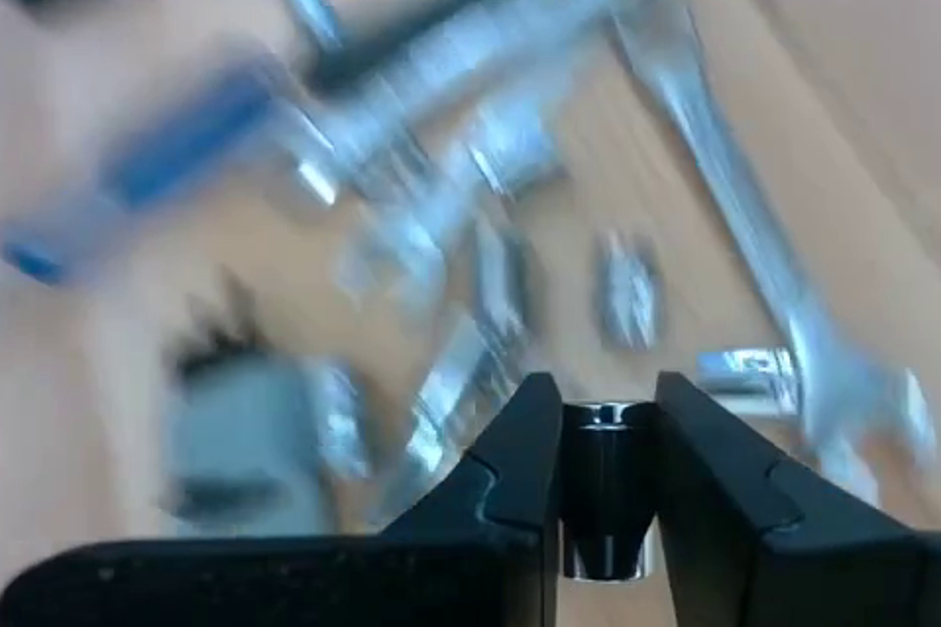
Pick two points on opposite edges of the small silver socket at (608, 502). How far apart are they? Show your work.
Physical size: about 2.6 cm
Opposite edges: (607, 403), (610, 580)
Apparent size = sqrt((610 - 607)^2 + (580 - 403)^2) = 177 px
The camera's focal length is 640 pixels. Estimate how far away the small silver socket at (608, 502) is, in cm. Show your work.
Distance = focal length * physical size / apparent size = 640 * 2.6 / 177 = 9.4 cm
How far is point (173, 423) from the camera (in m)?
0.16
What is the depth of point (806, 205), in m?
0.17
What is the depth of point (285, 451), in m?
0.16
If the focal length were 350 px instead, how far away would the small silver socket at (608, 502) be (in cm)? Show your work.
Distance = focal length * physical size / apparent size = 350 * 2.6 / 177 = 5.1 cm
